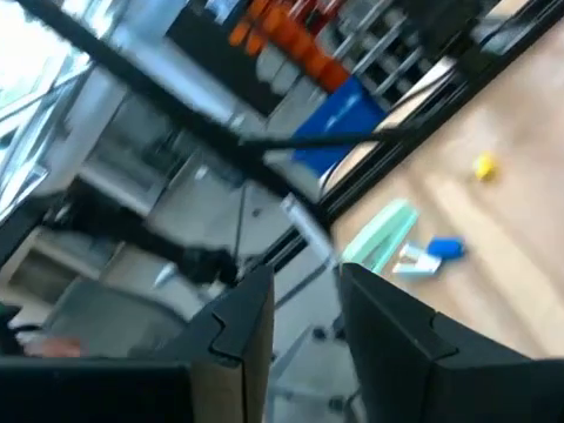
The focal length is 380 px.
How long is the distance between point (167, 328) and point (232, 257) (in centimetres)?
116.2

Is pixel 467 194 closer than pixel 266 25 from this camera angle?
Yes

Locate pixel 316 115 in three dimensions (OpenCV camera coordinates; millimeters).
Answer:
(237, -661, 2647)

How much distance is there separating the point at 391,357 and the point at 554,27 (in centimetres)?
68.4

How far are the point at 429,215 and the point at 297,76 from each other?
2348 mm

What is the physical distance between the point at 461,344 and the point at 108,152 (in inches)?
235.51

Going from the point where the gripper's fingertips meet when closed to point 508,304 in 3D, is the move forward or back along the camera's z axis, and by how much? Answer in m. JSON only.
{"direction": "forward", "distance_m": 0.275}

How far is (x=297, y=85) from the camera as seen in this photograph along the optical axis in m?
2.758

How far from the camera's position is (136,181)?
561.1 centimetres

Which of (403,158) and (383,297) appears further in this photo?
(403,158)

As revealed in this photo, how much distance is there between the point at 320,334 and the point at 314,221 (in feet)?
4.431

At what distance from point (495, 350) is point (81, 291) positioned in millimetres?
1869

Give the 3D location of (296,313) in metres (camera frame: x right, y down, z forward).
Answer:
(0.083, 0.589, 2.208)

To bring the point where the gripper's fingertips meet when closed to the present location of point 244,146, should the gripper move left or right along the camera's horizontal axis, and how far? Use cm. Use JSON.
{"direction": "left", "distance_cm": 7.1}

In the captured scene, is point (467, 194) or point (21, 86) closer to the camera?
point (467, 194)

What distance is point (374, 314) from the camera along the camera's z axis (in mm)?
80

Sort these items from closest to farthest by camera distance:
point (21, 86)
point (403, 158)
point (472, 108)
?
point (472, 108) < point (403, 158) < point (21, 86)

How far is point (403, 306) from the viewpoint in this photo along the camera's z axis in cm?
7.8

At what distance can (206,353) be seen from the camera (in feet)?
0.192

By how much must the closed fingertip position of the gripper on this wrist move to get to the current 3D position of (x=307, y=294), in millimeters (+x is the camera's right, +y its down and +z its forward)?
(139, 466, 2127)

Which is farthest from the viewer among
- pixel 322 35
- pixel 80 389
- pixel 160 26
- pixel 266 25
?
pixel 160 26

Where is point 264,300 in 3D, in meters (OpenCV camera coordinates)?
(-0.004, 0.019, 0.081)

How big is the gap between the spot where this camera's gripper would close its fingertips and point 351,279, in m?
0.018

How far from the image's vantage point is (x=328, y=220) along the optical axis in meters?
0.738

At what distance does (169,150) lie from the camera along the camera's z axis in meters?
5.516

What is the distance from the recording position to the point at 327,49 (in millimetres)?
2230

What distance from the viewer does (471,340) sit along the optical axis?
6.4 cm
